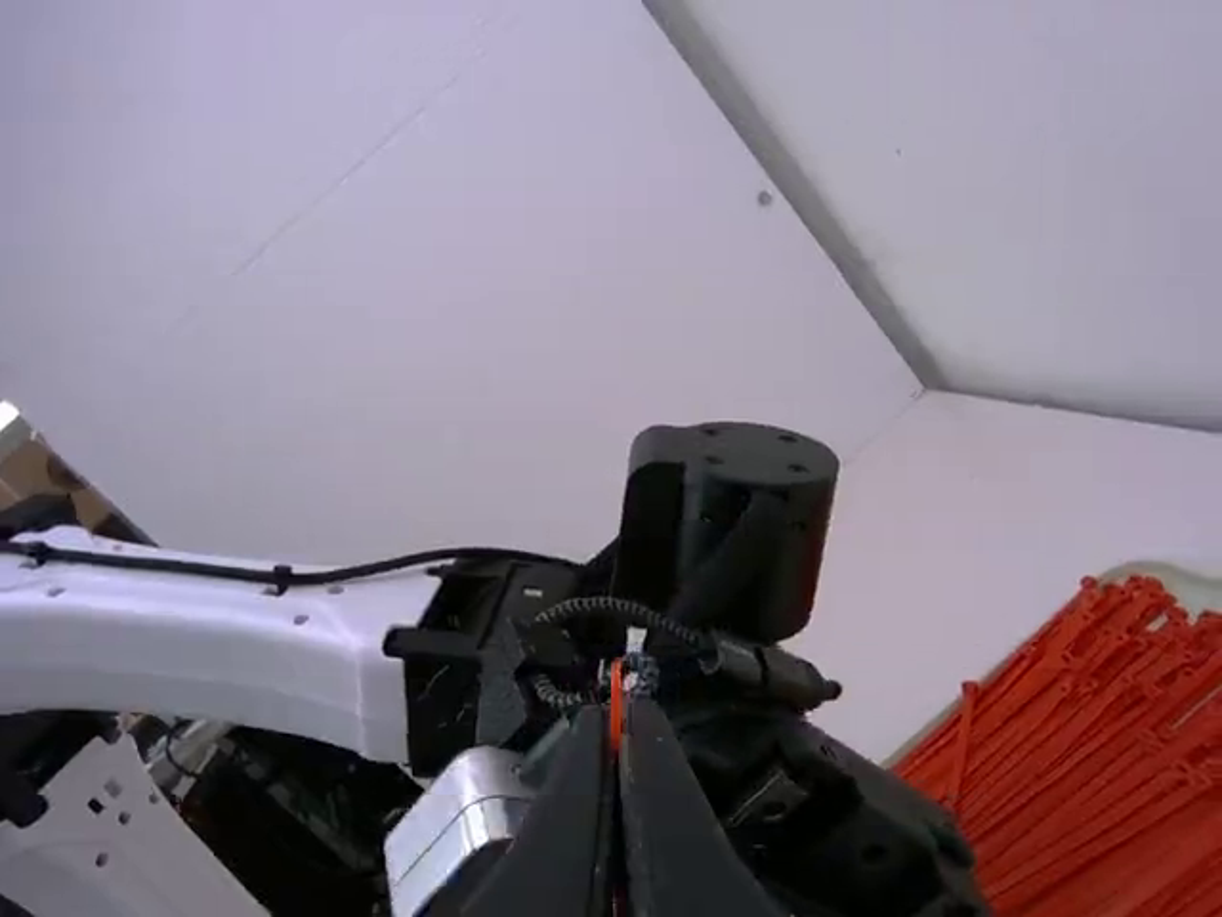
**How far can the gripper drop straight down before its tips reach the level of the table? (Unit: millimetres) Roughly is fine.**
I'd estimate 332 mm.

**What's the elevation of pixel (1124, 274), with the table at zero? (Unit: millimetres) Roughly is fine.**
It's 127 mm up.

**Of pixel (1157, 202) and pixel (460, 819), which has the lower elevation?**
It's pixel (1157, 202).

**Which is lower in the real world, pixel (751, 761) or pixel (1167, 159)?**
Pixel (1167, 159) is lower.

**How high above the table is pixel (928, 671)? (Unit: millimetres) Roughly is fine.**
It's 0 mm up.

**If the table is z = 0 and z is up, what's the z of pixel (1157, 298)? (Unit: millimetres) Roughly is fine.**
Its height is 103 mm.

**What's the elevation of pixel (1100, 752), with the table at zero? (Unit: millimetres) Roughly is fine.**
Its height is 0 mm.

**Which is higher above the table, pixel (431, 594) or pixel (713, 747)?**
Pixel (431, 594) is higher.

